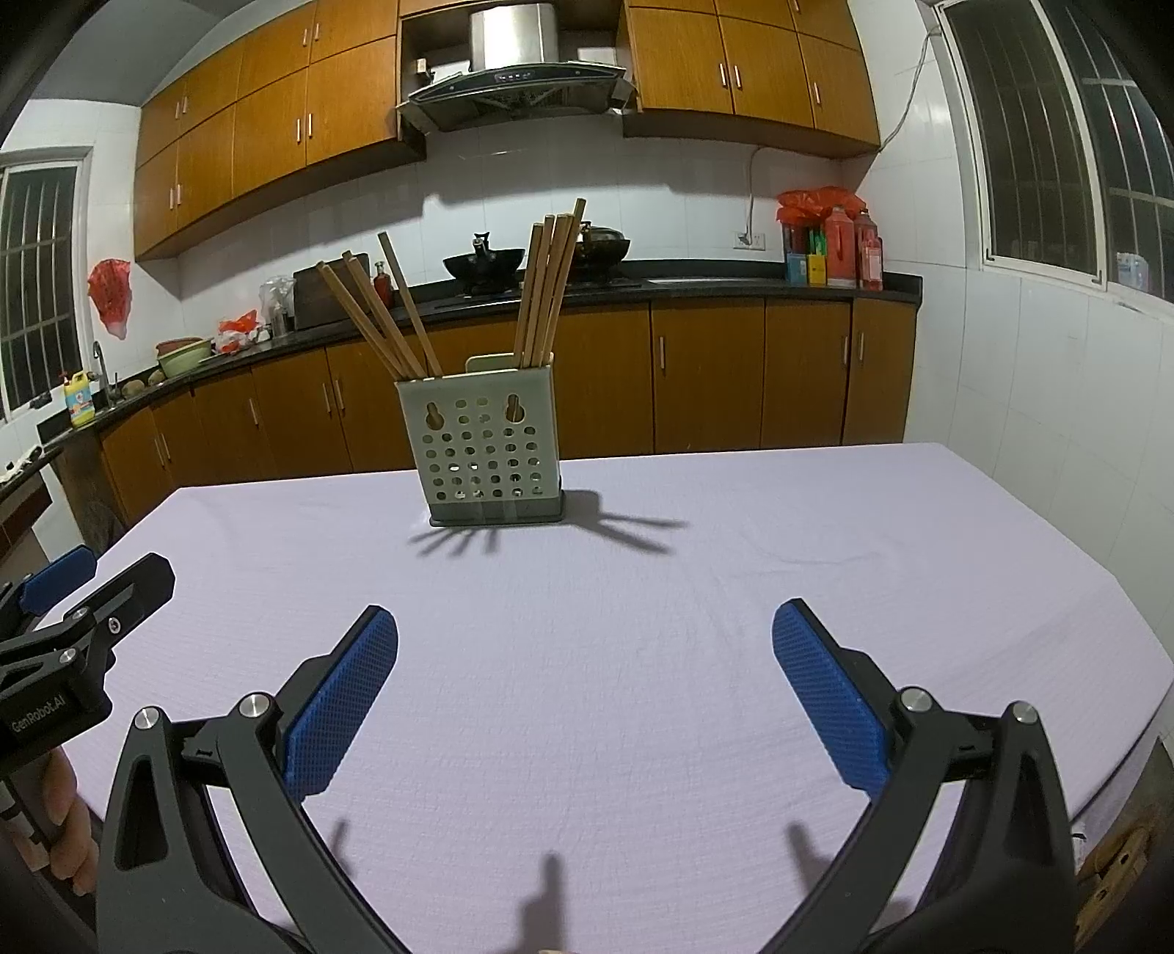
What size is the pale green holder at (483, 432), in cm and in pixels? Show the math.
Real size ~ 16.0 cm
Opposite edges: (471, 357), (488, 525)
Size in pixels = sqrt((488 - 471)**2 + (525 - 357)**2) = 169 px
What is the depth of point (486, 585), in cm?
33.9
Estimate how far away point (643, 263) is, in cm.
187.3
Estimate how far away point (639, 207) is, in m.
1.764
